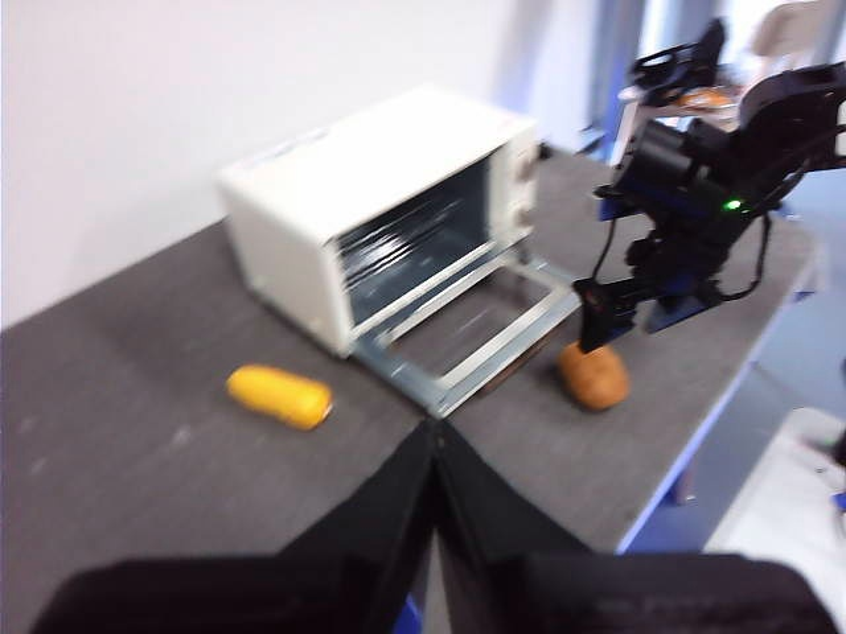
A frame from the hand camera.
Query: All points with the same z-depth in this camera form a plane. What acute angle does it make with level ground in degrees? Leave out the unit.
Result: 47
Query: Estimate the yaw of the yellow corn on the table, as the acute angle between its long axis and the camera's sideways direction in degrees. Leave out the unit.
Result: 28
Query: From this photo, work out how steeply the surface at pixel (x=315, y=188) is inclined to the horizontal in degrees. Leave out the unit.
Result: 0
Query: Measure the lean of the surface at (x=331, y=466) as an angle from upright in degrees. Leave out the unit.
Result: 90
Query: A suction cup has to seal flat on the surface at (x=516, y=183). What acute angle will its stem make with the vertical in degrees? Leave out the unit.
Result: 88
